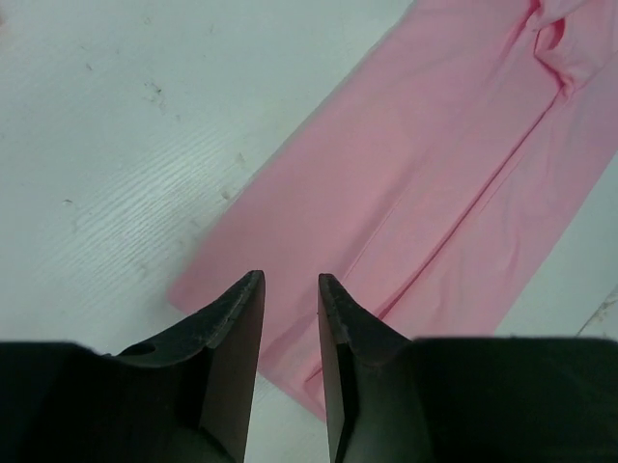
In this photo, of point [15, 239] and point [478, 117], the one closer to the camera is point [15, 239].
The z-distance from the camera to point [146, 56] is 25.8cm.
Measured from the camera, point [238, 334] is 9.1cm away.
